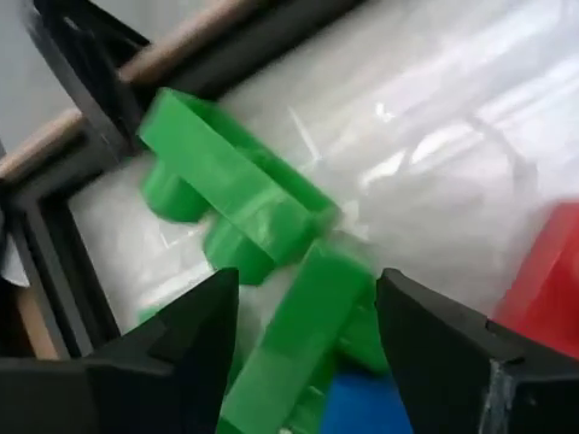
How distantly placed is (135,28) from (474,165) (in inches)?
6.12

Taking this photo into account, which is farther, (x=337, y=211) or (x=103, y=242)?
(x=103, y=242)

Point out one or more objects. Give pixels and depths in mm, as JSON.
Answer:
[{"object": "green block", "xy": [299, 332], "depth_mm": 129}]

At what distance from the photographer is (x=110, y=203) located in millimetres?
178

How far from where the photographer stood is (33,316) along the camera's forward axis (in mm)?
183

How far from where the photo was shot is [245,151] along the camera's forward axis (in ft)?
0.45

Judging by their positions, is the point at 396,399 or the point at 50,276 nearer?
the point at 396,399

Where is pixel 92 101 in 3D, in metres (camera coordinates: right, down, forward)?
(-0.073, -0.042, 0.138)

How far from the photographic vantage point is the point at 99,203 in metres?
0.18

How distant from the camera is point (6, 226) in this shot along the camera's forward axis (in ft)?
0.55

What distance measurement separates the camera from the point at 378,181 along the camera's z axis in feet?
0.50

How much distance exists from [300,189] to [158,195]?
0.05 m

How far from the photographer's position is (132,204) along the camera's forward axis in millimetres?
176

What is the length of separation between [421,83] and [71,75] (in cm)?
12.8

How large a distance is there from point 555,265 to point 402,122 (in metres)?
0.07

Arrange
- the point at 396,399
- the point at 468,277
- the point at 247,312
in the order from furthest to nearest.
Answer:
the point at 247,312, the point at 468,277, the point at 396,399

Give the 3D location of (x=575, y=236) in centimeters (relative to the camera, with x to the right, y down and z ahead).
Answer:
(8.2, 0.6, 11.8)

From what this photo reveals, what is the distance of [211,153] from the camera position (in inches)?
5.16
